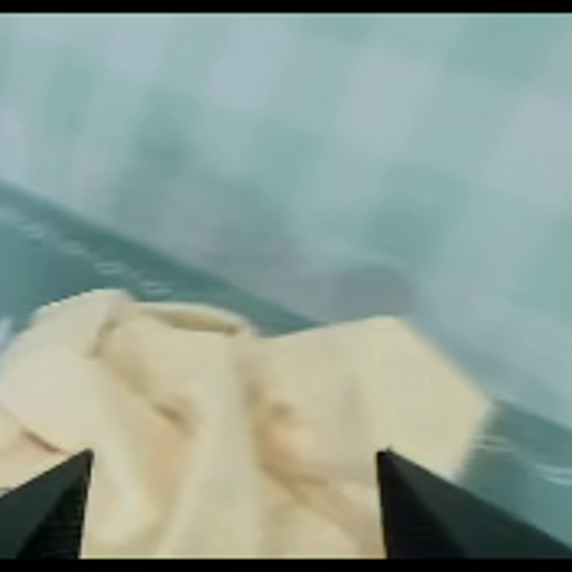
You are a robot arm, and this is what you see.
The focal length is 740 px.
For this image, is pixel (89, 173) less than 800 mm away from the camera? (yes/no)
Yes
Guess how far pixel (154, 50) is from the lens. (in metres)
0.410 m
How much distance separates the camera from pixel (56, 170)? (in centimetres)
45.4 cm
